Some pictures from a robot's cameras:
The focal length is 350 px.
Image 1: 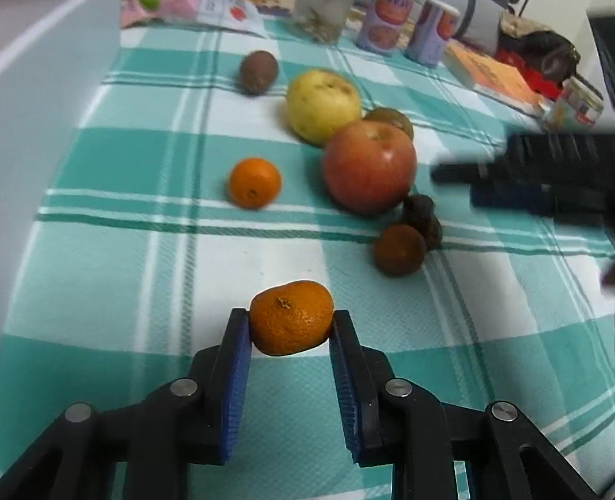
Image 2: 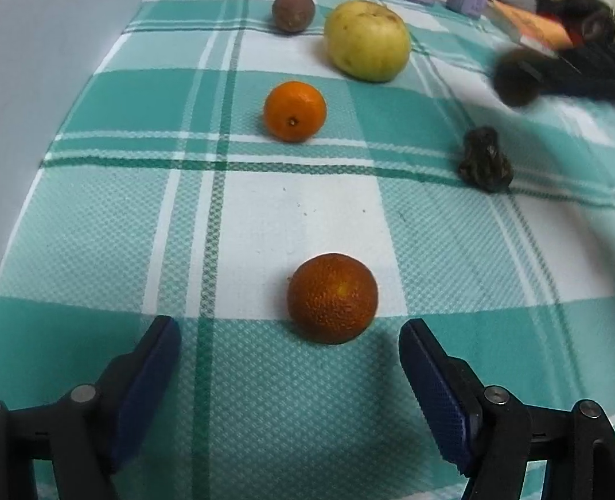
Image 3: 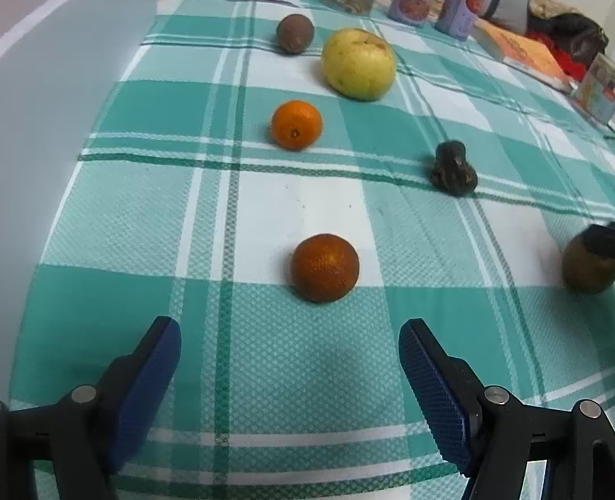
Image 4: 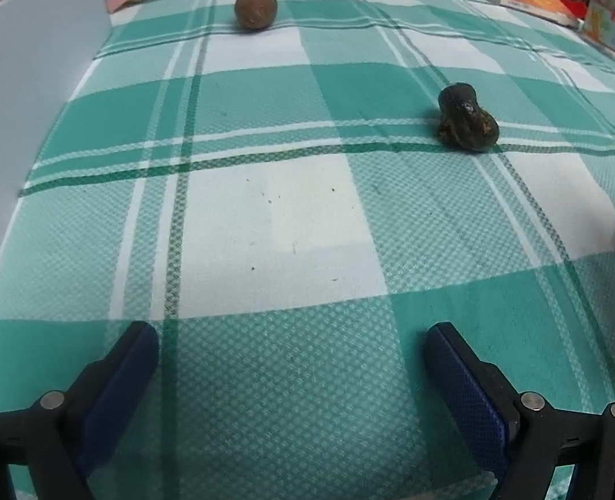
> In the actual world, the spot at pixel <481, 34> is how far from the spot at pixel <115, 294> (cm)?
~40.3cm
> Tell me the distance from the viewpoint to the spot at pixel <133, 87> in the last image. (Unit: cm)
I'd estimate 21.0cm.
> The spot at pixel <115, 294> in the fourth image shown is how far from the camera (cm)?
The depth is 12.2cm.
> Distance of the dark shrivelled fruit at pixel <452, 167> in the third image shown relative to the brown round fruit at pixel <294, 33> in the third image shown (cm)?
Best guess: 20.1cm.
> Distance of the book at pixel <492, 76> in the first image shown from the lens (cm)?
About 56.1cm.
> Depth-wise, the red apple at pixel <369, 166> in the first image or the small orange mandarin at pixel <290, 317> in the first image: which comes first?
I'd say the small orange mandarin.
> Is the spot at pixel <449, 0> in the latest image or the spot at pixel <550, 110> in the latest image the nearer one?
The spot at pixel <550, 110> in the latest image is in front.
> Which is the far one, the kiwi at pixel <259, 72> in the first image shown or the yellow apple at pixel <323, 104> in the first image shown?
The farther one is the kiwi.
